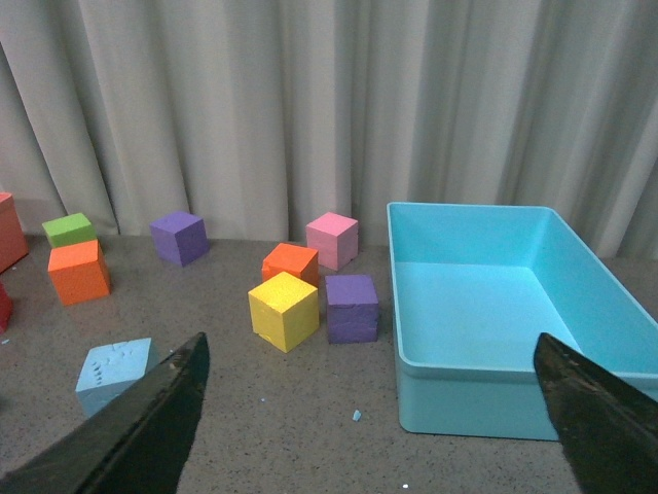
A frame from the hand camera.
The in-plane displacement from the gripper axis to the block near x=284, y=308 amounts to 6.0 cm left and 21.3 cm down.
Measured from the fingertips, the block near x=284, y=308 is 36.4 cm away.
